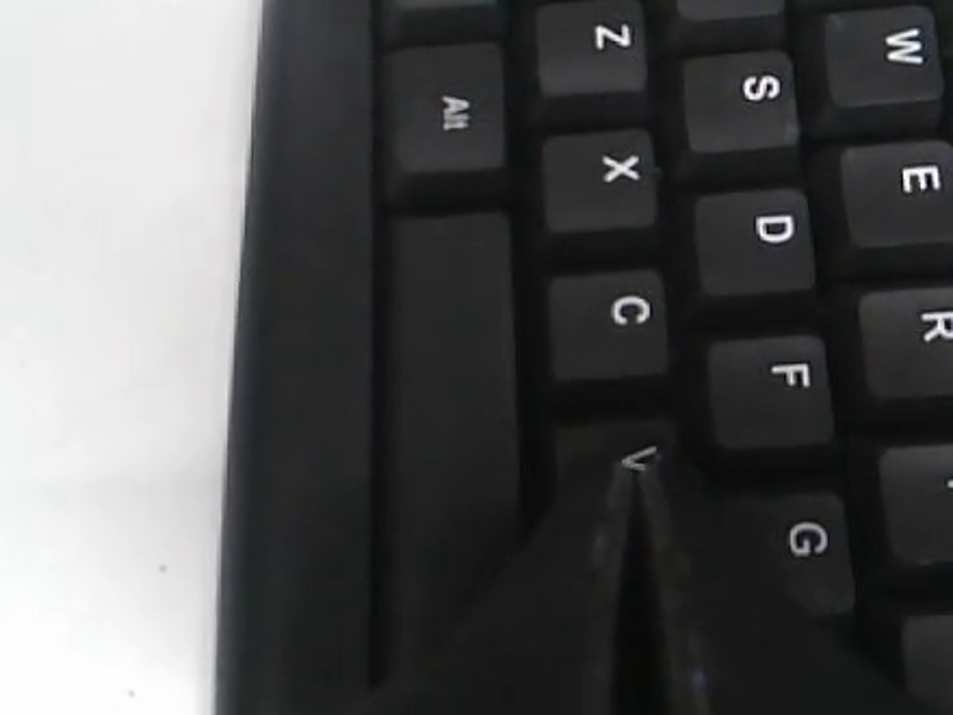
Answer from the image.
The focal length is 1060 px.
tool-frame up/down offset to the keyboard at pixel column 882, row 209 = up: 37 millimeters
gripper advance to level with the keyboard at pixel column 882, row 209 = 29 millimeters
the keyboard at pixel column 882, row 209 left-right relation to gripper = right
